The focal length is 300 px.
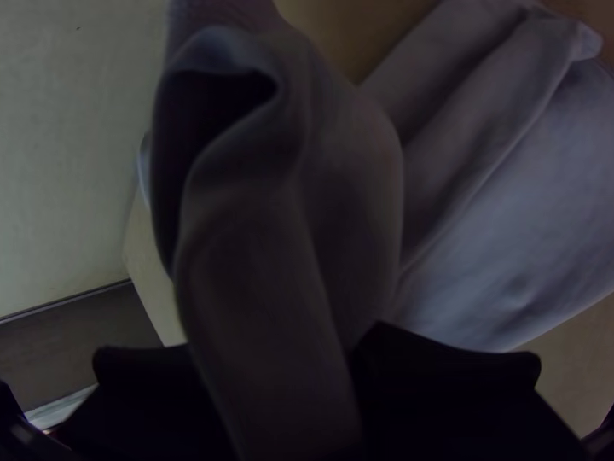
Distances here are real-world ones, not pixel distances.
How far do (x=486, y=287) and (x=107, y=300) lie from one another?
0.799 meters

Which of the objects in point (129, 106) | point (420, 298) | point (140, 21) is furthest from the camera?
point (129, 106)

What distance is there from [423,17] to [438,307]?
191 millimetres

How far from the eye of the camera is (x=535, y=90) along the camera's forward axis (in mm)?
107

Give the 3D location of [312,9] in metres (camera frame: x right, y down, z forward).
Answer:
(0.003, -0.178, 0.189)

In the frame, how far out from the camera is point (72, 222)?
0.380 m

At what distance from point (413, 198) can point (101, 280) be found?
697mm

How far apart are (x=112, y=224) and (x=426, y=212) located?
1.710 ft

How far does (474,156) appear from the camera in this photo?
0.449ft

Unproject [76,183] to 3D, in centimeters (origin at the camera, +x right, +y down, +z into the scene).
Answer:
(-34.0, -6.9, 33.2)

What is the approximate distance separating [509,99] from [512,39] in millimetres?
40

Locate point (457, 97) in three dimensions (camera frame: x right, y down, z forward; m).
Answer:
(0.082, -0.074, 0.135)

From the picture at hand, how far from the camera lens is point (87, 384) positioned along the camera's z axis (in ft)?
1.565

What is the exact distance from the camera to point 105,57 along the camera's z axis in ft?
0.727

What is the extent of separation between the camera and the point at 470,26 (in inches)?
4.73

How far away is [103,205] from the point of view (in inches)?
16.02

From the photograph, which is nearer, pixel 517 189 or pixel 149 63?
pixel 517 189

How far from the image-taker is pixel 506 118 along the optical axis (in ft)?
0.393

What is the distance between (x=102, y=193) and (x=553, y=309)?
549 mm

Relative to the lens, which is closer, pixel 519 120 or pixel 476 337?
pixel 519 120

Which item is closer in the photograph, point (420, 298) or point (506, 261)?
point (506, 261)

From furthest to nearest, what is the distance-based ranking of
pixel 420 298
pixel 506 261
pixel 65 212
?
pixel 65 212 → pixel 420 298 → pixel 506 261

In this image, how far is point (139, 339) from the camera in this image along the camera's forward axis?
0.638 m
